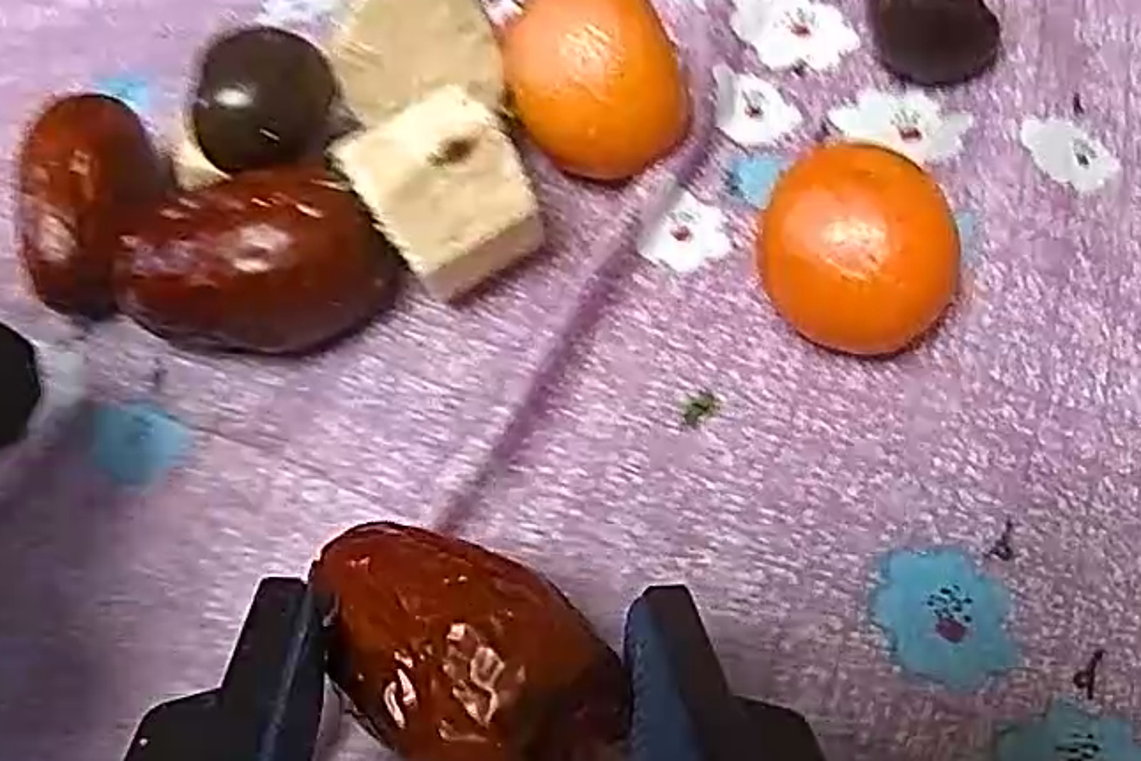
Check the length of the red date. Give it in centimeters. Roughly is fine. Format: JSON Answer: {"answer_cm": 4}
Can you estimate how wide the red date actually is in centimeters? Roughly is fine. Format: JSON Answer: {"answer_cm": 3}
